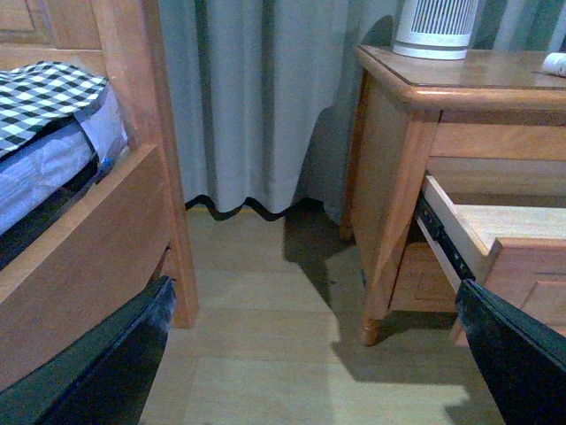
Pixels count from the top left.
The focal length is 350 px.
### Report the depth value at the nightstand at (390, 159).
The depth is 0.520 metres.

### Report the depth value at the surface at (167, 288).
The depth is 0.096 metres.

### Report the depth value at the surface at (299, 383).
The depth is 0.613 metres.

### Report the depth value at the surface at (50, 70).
The depth is 0.412 metres.

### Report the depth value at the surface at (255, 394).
The depth is 0.597 metres.

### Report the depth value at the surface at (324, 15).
The depth is 0.774 metres.

